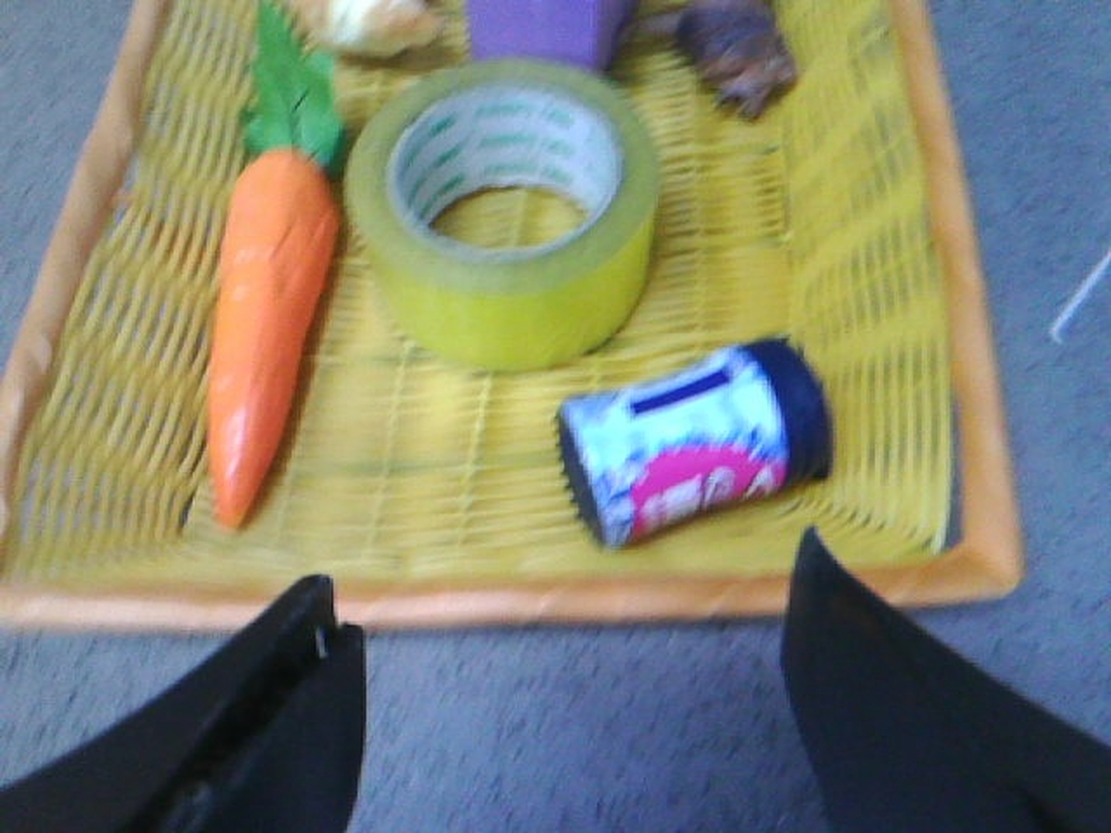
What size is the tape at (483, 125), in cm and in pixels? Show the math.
Physical size ~ 12.1 cm
Edges: (502, 61), (502, 368)
Apparent size = 368 - 61 = 307 px
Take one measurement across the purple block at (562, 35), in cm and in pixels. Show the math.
Physical size ~ 6.4 cm
Edges: (471, 35), (618, 35)
Apparent size = 618 - 471 = 147 px
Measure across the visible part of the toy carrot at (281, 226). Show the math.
Physical size ~ 18.4 cm
Edges: (233, 526), (309, 54)
Apparent size = sqrt((309 - 233)**2 + (526 - 54)**2) = 478 px
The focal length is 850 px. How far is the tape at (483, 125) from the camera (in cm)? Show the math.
Distance = focal length * physical size / apparent size = 850 * 12.1 / 307 = 33.5 cm
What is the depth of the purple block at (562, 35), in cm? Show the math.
Distance = focal length * physical size / apparent size = 850 * 6.4 / 147 = 37.0 cm
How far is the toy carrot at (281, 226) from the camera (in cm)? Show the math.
Distance = focal length * physical size / apparent size = 850 * 18.4 / 478 = 32.7 cm
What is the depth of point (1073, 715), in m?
0.265
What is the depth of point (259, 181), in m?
0.323
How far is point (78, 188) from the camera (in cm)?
30.0
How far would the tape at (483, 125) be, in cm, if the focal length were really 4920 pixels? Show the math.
Distance = focal length * physical size / apparent size = 4920 * 12.1 / 307 = 193.9 cm
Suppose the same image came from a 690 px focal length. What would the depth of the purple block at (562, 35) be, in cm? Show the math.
Distance = focal length * physical size / apparent size = 690 * 6.4 / 147 = 30.0 cm
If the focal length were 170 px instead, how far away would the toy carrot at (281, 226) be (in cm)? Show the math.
Distance = focal length * physical size / apparent size = 170 * 18.4 / 478 = 6.5 cm
